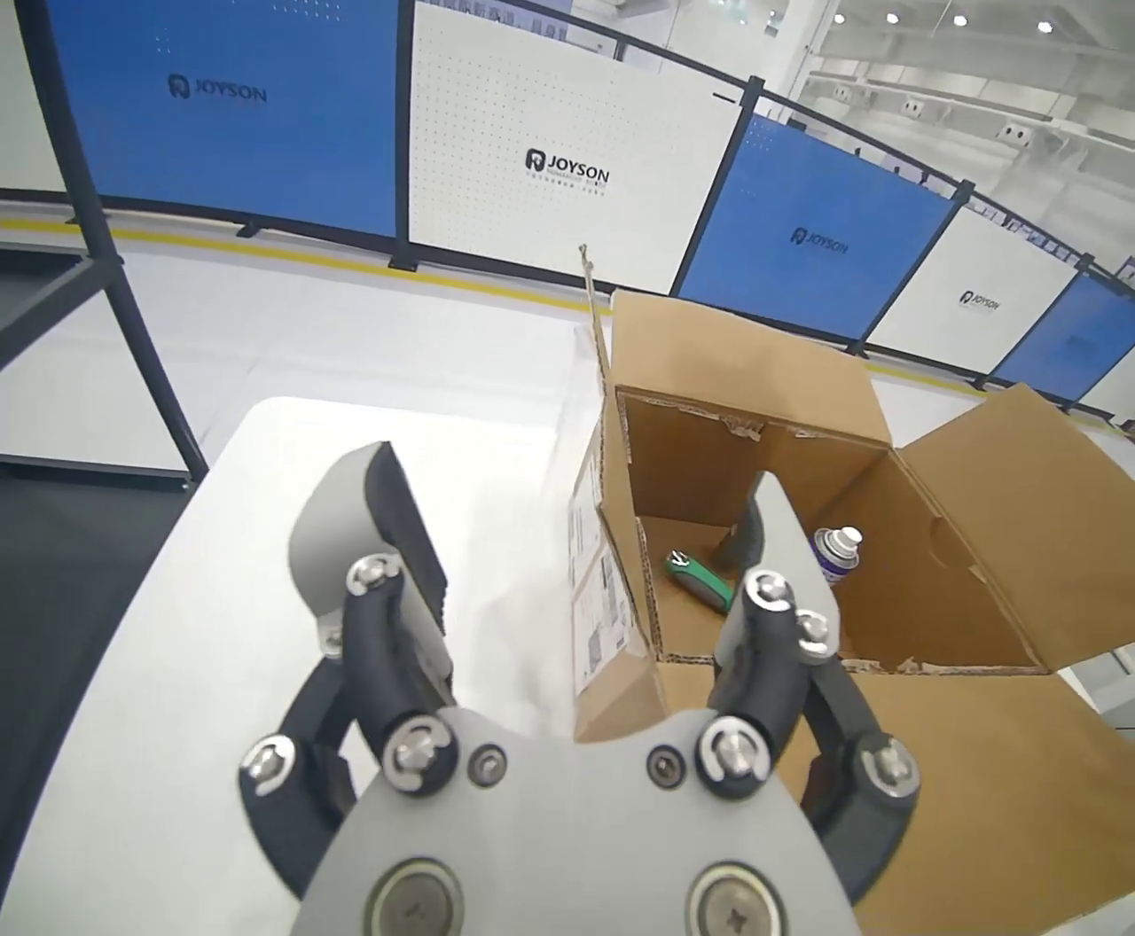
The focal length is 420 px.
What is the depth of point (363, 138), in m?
1.815
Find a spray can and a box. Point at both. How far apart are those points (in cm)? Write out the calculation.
Spray can: pixel (837, 547), depth: about 36.9 cm
Box: pixel (995, 573), depth: about 31.3 cm
Offset across the image: about 10.1 cm
Depth offset = 36.9 - 31.3 = 5.6 cm
Distance = sqrt(offset across the image^2 + depth offset^2) = sqrt(10.1^2 + 5.6^2) = 11.5 cm
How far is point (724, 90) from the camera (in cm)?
184.8
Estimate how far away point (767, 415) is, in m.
0.387
